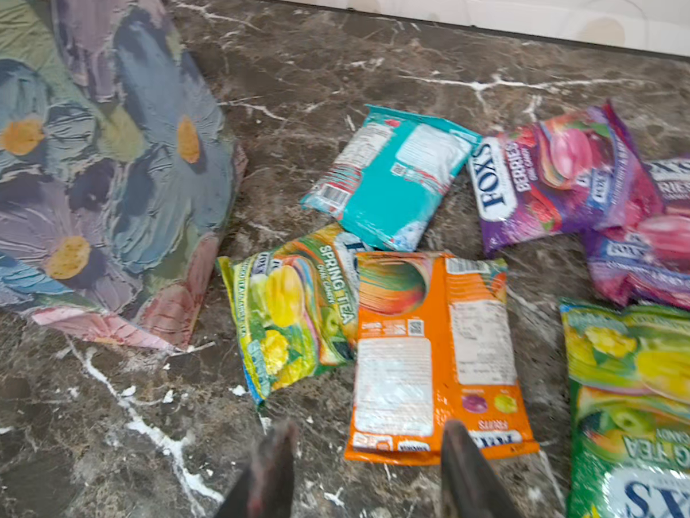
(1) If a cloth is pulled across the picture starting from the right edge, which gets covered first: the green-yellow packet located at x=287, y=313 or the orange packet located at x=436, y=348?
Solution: The orange packet
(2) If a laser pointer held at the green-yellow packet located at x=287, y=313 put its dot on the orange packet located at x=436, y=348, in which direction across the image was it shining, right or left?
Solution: Right
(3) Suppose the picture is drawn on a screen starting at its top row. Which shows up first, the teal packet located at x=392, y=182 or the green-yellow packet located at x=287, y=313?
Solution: The teal packet
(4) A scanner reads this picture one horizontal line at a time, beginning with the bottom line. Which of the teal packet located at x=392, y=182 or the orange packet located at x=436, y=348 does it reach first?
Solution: The orange packet
